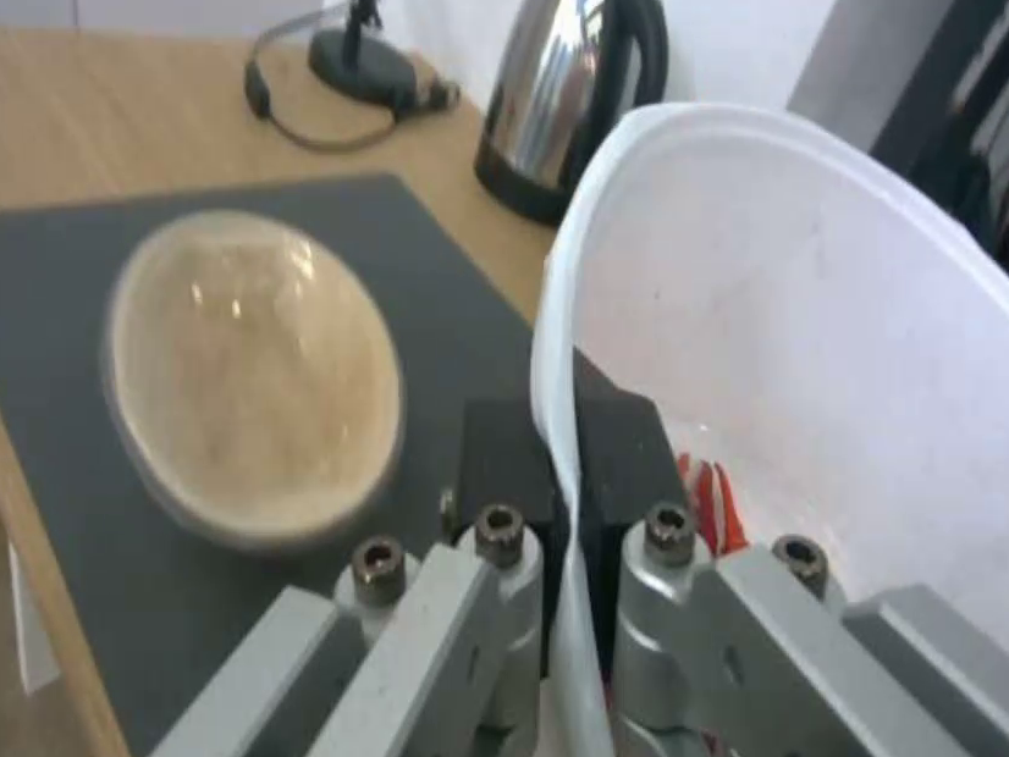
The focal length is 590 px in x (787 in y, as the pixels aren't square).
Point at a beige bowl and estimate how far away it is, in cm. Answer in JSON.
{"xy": [253, 382], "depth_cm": 36.6}
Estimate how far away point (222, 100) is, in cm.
64.2
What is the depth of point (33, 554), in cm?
28.5
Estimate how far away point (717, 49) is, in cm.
67.9
